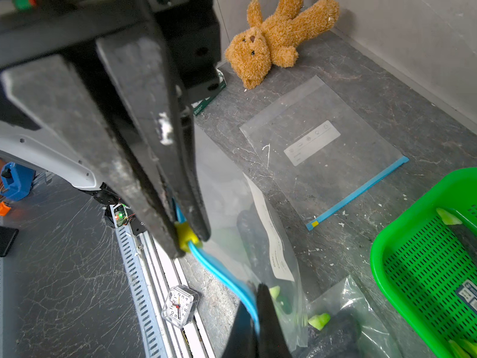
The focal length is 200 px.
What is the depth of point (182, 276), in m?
0.460
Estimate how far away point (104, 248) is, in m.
0.519
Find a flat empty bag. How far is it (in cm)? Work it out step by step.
Location: (321, 145)
Edge pixels: (286, 94), (358, 194)
Apparent size = sqrt((358 - 286)^2 + (194 - 94)^2) = 123 px
Physical size ≈ 31.9 cm
Distance from the camera = focal length * physical size / apparent size = 200 * 31.9 / 123 = 51.9 cm
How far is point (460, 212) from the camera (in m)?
0.381
